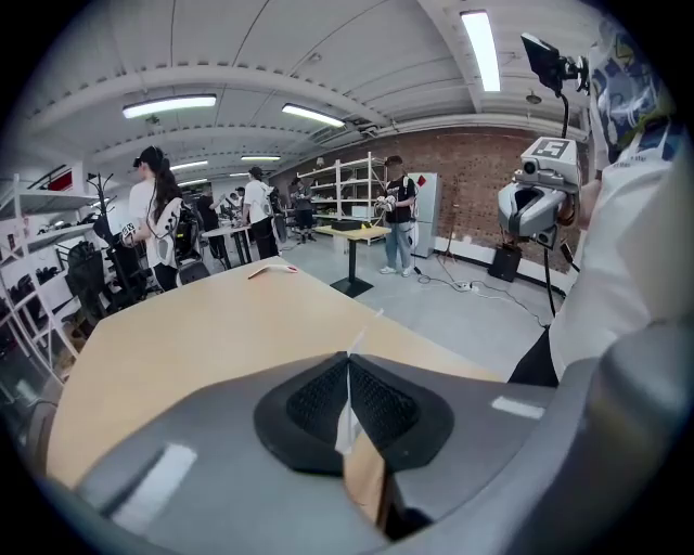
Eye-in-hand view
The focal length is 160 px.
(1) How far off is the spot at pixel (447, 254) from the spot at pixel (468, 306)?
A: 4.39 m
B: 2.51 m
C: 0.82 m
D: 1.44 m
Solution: D: 1.44 m
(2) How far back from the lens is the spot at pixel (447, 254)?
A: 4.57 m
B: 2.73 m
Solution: B: 2.73 m
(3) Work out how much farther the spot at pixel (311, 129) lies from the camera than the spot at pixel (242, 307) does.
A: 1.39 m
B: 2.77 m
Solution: B: 2.77 m
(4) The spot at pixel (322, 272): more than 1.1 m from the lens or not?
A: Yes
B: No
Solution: A: Yes
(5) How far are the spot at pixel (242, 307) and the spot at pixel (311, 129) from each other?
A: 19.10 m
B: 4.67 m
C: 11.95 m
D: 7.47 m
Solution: B: 4.67 m
